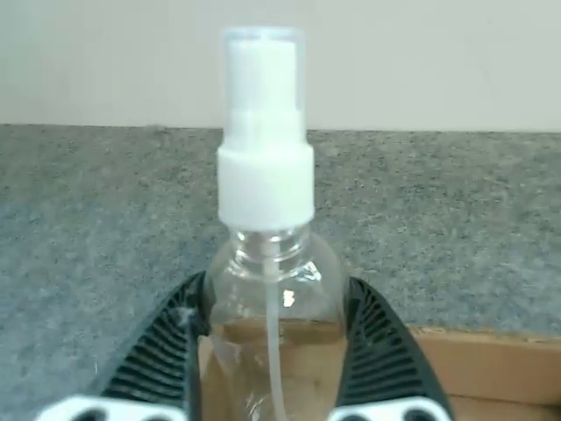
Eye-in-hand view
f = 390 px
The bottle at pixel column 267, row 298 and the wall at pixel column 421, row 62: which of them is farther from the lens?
wall
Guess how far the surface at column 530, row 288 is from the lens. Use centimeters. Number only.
19.3
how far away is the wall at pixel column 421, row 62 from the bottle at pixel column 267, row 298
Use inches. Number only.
8.9
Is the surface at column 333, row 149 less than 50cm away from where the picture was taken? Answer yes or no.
Yes
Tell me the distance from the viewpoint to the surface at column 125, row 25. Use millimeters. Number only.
298
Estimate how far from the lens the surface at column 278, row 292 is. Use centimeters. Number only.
10.0
